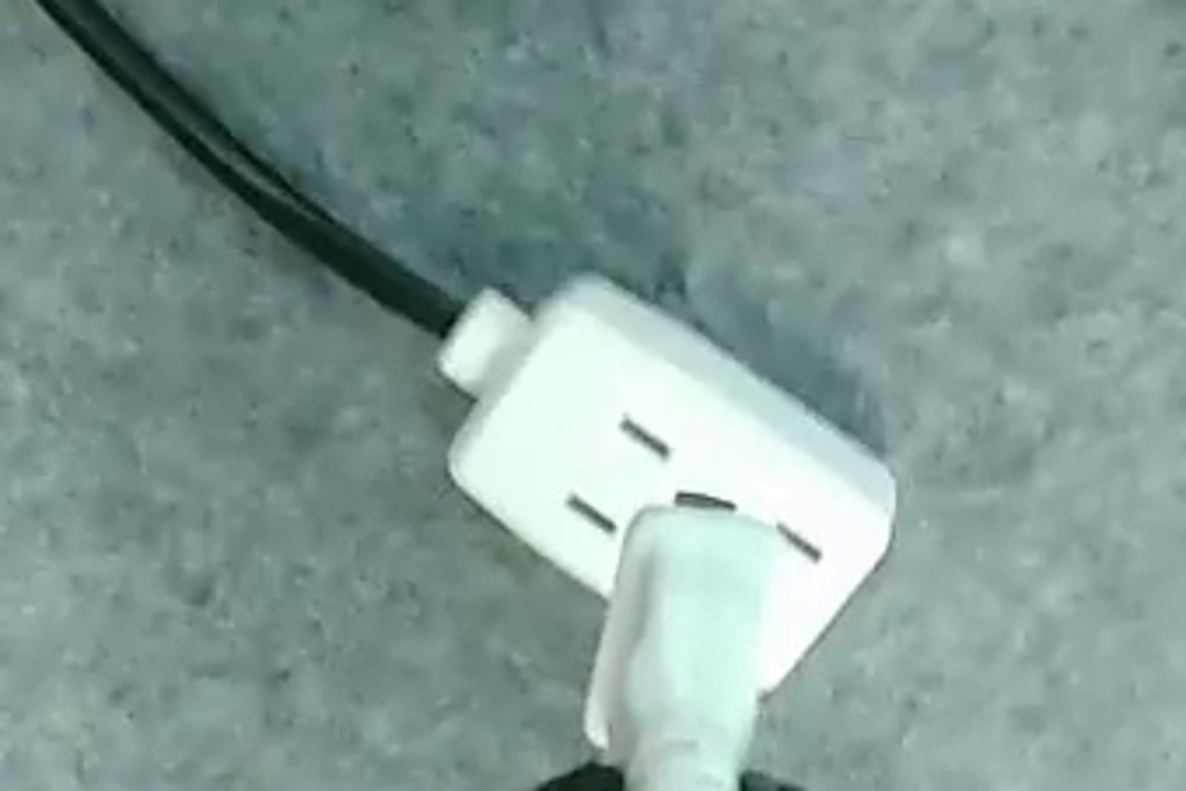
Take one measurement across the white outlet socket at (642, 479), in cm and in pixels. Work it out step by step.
Real size: about 3.2 cm
Opposite edges: (575, 580), (725, 356)
Apparent size = sqrt((725 - 575)^2 + (580 - 356)^2) = 270 px
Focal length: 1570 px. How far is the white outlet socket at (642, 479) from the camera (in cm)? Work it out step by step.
Depth = focal length * real size / apparent size = 1570 * 3.2 / 270 = 18.6 cm
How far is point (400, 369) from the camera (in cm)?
20.0
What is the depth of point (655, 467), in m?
0.184
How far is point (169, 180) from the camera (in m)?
0.192
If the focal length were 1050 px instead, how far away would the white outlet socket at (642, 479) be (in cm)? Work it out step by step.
Depth = focal length * real size / apparent size = 1050 * 3.2 / 270 = 12.4 cm
